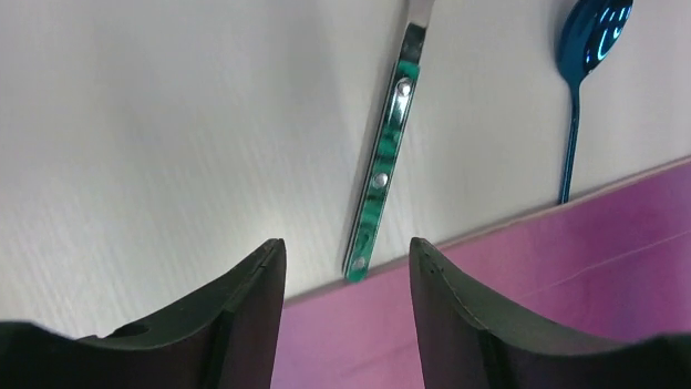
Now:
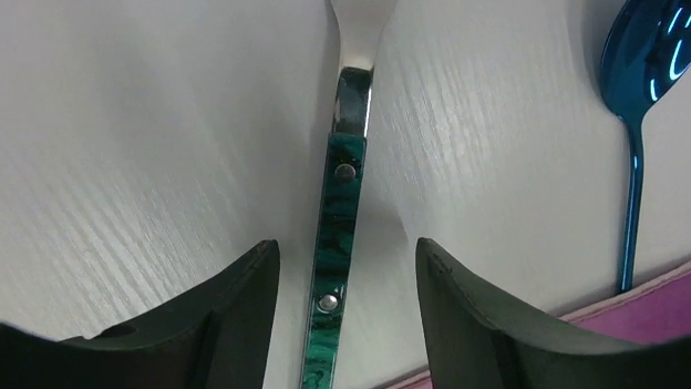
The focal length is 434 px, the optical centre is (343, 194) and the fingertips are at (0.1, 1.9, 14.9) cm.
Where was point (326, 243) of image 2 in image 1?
[385, 135]
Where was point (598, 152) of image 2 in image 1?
[552, 103]
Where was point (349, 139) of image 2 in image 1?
[409, 65]
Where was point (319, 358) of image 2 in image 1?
[368, 223]
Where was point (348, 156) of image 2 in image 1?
[407, 76]
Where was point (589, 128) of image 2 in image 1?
[546, 87]
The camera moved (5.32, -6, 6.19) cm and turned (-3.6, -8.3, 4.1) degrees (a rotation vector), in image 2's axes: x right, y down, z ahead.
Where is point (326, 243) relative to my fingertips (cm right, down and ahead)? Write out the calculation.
In image 1: (385, 135)
Lens distortion: small
Without the rotation = (385, 135) rotated by (3.6, 8.3, -4.1) degrees = (445, 100)
Parallax in y = 100 - 243 = -143 px
Pixels from centre = 100 - 194 = -94 px
Depth = (focal length * move down - pixels from centre * move ahead) / parallax = (434 * (-6) - (-94) * 6.19) / (-143) = (-2604 - (-581.86)) / (-143) = -2022.14 / (-143) = 14.1 cm
Right of the camera = (x - centre x) * depth / focal length = (326 - 343) * 14.1 / 434 = -0.6 cm
Down from the camera = (y - centre y) * depth / focal length = (243 - 194) * 14.1 / 434 = 1.6 cm
From the fingertips = (right, down, depth) - fingertips = (-0.6, 1.6, 14.1) - (0.1, 1.9, 14.9) = (-0.7, -0.3, -0.8) cm
Between the fingers? yes
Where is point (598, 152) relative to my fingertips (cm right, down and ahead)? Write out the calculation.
In image 1: (552, 103)
Lens distortion: small
Without the rotation = (552, 103) rotated by (3.6, 8.3, -4.1) degrees = (631, 46)
Parallax in y = 46 - 152 = -106 px
Pixels from centre = 46 - 194 = -148 px
Depth = (focal length * move down - pixels from centre * move ahead) / parallax = (434 * (-6) - (-148) * 6.19) / (-106) = (-2604 - (-916.12)) / (-106) = -1687.88 / (-106) = 15.9 cm
Right of the camera = (x - centre x) * depth / focal length = (598 - 343) * 15.9 / 434 = 9.3 cm
Down from the camera = (y - centre y) * depth / focal length = (152 - 194) * 15.9 / 434 = -1.5 cm
From the fingertips = (right, down, depth) - fingertips = (9.3, -1.5, 15.9) - (0.1, 1.9, 14.9) = (9.2, -3.4, 1.0) cm
Between the fingers? no
